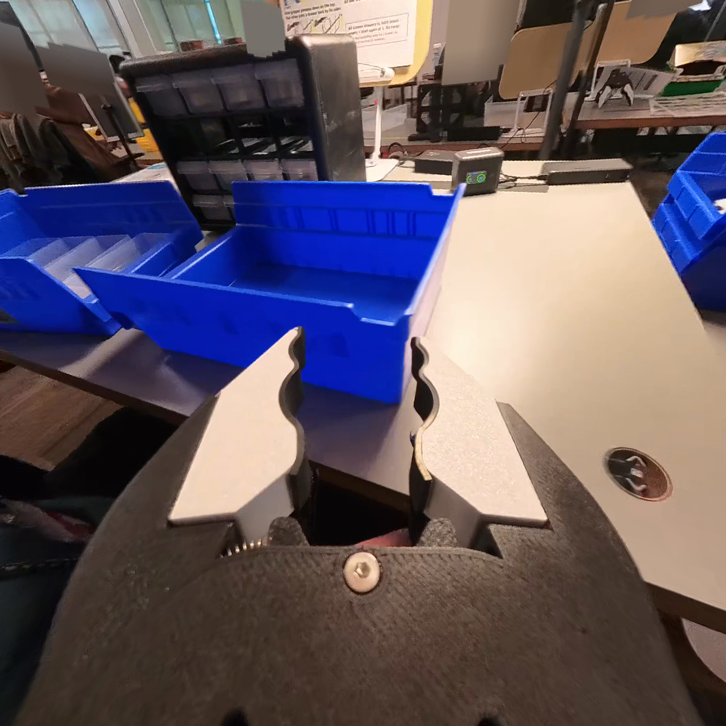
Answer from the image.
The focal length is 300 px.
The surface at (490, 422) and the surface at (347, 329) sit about 12.5 cm from each other.
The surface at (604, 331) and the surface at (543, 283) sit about 8.8 cm from each other.
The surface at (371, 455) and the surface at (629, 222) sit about 48.9 cm from each other.
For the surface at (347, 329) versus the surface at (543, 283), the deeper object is the surface at (543, 283).
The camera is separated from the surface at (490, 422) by 8.6 cm.
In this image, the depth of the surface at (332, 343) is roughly 21.3 cm.
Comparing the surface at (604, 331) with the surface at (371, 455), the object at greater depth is the surface at (604, 331).
